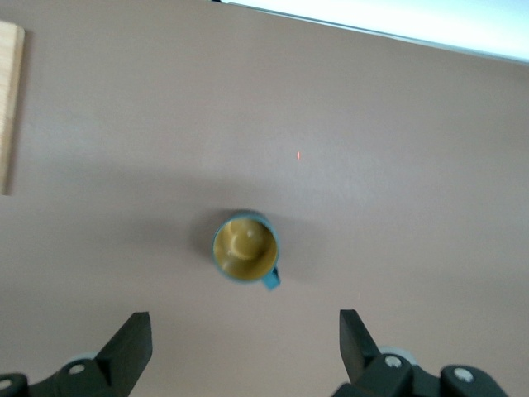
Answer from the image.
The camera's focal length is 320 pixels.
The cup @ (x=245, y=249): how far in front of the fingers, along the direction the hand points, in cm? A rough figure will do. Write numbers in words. thirty centimetres
